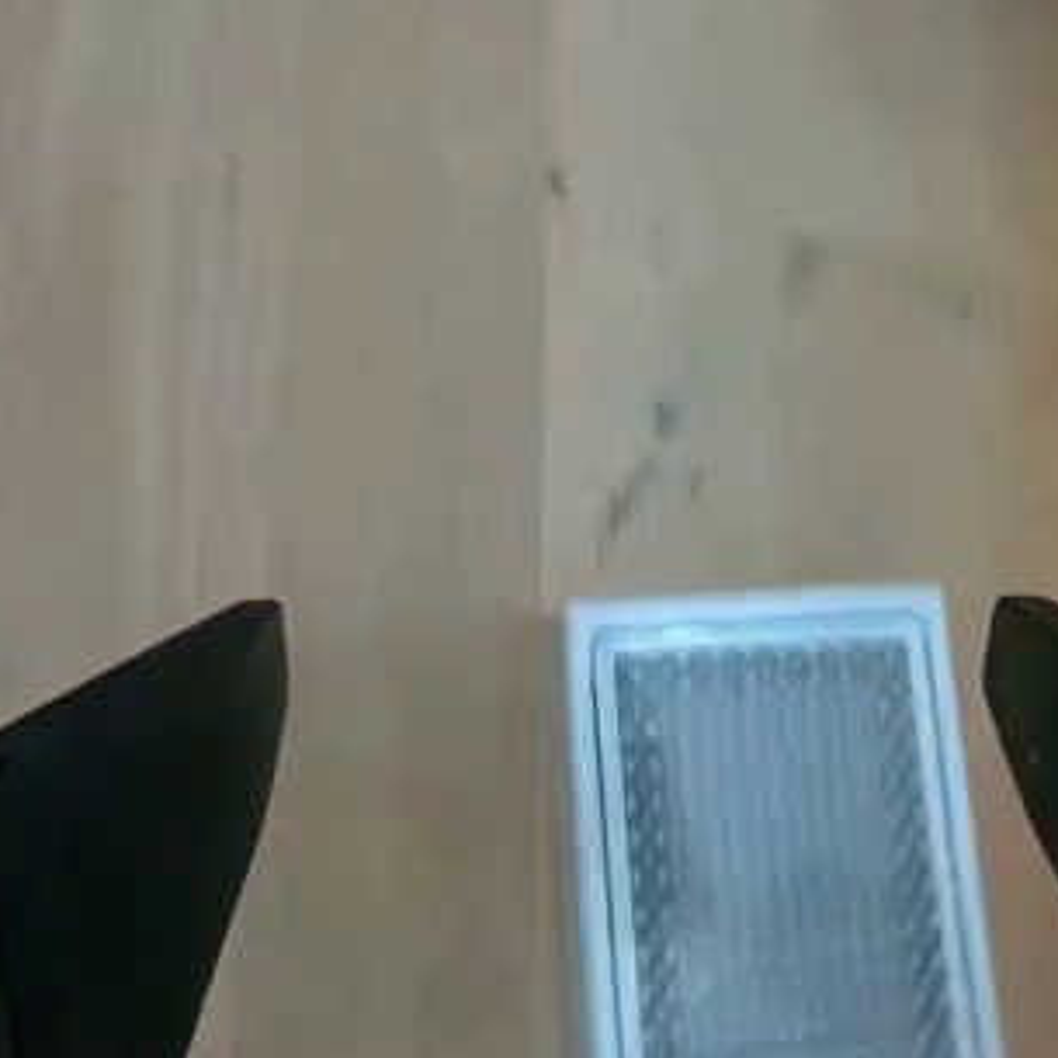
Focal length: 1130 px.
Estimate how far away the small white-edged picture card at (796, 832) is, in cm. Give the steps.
Real span: about 6.5 cm
Edges: (576, 843), (967, 824)
Span in the image = sqrt((967 - 576)^2 + (843 - 824)^2) = 391 px
Depth = focal length * real span / span in the image = 1130 * 6.5 / 391 = 18.8 cm
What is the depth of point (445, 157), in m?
0.210
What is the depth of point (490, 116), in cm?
21.3
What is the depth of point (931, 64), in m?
0.234
